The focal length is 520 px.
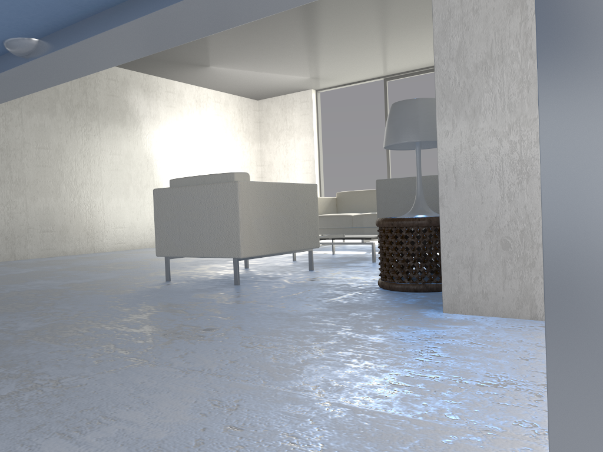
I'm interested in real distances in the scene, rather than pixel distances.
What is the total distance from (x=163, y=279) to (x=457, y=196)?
7.18 ft

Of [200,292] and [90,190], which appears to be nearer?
[200,292]

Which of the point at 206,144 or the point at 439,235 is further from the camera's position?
the point at 206,144

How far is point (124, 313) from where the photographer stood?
220cm

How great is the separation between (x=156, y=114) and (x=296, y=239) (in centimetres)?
506

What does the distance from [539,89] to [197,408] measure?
2.85ft

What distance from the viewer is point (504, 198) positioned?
1801 millimetres

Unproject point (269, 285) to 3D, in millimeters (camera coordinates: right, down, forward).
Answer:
(-180, 332, 2933)

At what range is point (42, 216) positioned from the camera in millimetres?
6226

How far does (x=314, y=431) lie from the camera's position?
0.93 m

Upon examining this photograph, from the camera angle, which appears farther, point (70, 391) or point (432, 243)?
point (432, 243)

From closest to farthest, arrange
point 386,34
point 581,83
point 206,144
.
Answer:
point 581,83
point 386,34
point 206,144

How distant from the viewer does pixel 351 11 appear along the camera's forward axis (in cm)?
548

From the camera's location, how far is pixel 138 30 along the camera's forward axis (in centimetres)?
90

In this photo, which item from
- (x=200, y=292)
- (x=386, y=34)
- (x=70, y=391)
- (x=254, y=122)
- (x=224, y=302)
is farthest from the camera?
(x=254, y=122)

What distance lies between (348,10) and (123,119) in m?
3.49

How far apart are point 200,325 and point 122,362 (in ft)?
1.56

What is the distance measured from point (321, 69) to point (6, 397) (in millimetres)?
7061

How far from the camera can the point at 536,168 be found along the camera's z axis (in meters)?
1.74

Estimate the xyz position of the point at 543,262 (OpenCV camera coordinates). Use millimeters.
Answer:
(250, 37, 540)

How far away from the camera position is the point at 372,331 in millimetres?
1699

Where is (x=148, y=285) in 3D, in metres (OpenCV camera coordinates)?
(-0.92, 0.36, 3.13)

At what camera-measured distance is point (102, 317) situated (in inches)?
84.2
